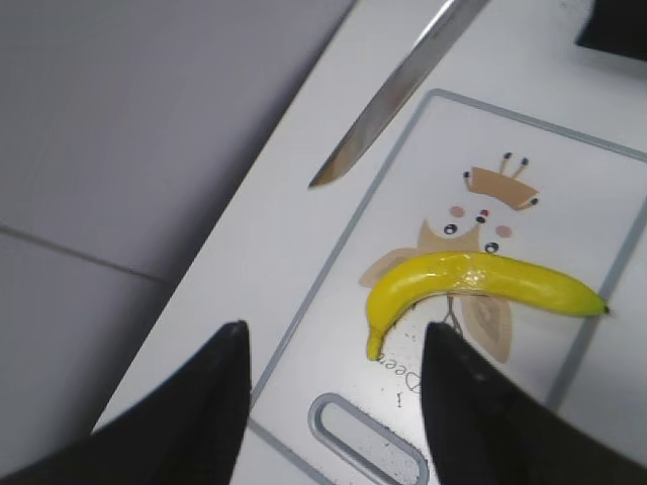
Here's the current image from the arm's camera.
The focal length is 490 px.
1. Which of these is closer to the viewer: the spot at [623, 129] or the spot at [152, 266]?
That's the spot at [623, 129].
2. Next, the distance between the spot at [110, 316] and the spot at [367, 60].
I'd say 38.0 cm.
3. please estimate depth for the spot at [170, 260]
Close to 54.9 cm.
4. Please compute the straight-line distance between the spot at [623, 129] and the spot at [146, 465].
I get 43.4 cm.
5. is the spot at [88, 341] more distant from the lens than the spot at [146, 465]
Yes
